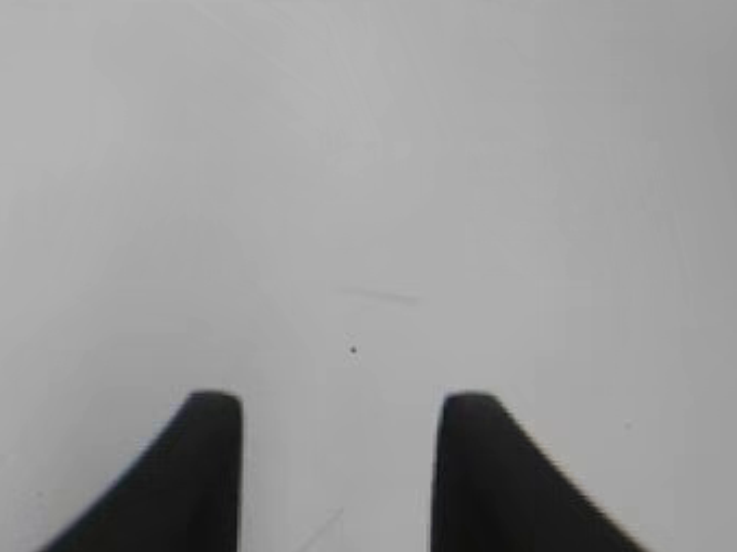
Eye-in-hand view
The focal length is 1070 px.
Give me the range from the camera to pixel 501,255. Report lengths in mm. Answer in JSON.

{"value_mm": 447}

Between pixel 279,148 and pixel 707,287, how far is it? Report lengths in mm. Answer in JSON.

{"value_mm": 190}

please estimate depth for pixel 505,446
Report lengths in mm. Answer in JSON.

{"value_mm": 105}

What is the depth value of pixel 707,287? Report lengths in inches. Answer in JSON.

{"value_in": 17.6}

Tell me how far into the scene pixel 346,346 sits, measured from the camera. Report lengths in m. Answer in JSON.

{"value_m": 0.413}

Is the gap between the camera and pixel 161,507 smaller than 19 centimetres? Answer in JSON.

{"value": true}

